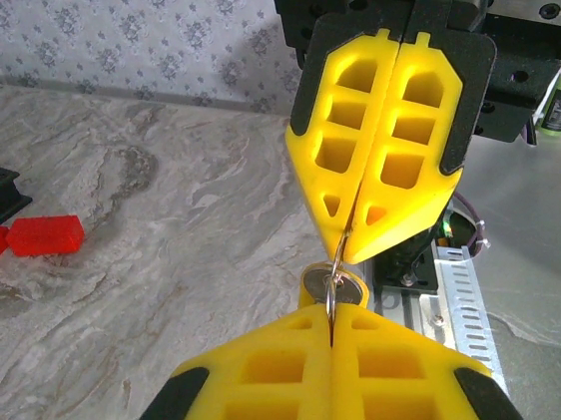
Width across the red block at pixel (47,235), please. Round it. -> approximately 4 cm
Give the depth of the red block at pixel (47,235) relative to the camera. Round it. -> approximately 40 cm
